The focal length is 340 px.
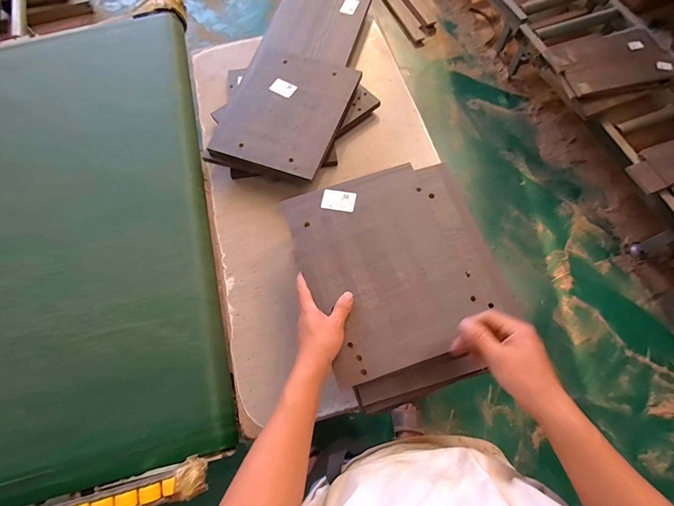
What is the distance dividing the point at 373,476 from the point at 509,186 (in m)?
1.658

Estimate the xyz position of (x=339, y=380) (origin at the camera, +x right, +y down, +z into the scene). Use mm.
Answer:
(4, 195, 523)

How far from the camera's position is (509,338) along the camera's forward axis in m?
0.429

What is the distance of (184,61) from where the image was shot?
96.8cm

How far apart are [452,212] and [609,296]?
1.296m

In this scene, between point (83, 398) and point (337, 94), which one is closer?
point (83, 398)

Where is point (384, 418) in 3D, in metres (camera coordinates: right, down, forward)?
(0.176, 0.616, 1.276)

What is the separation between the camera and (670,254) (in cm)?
150.9

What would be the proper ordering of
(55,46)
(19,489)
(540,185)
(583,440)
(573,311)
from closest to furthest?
(583,440) < (19,489) < (55,46) < (573,311) < (540,185)

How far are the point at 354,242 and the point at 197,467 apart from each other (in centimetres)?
44.4

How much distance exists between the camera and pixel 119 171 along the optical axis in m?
0.878

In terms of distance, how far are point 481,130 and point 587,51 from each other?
0.507 m

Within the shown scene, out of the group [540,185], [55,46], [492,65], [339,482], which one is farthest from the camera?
[492,65]

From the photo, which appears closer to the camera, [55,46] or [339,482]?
[339,482]

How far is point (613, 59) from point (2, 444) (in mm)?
2279

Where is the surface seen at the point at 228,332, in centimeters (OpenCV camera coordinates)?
(-21.8, 16.0, 68.7)

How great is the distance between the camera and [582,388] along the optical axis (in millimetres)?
1388

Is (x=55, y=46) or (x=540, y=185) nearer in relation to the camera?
(x=55, y=46)

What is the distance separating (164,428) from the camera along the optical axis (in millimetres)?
599

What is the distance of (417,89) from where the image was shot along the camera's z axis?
1.993 m

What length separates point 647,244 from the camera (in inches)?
58.61

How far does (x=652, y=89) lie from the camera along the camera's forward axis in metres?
1.396

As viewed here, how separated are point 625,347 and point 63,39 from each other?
2.245 meters
